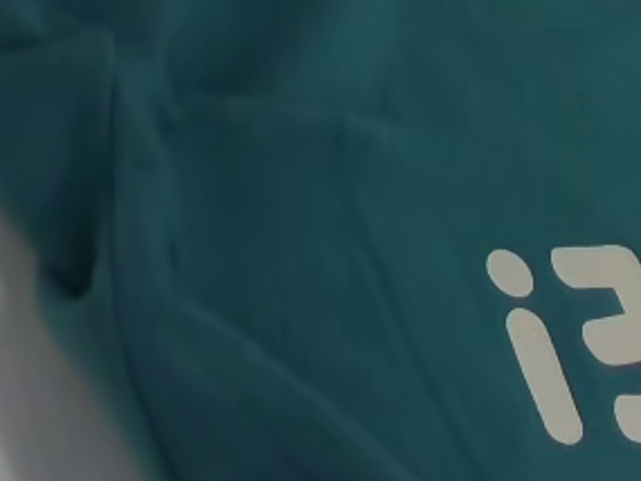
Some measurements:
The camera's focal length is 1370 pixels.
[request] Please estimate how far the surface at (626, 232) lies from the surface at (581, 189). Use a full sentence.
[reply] The real-world distance between the surface at (626, 232) and the surface at (581, 189) is approximately 16 millimetres.
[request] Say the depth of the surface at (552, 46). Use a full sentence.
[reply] In this image, the depth of the surface at (552, 46) is roughly 384 millimetres.
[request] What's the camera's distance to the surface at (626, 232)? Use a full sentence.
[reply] The estimated depth of the surface at (626, 232) from the camera is 352 millimetres.
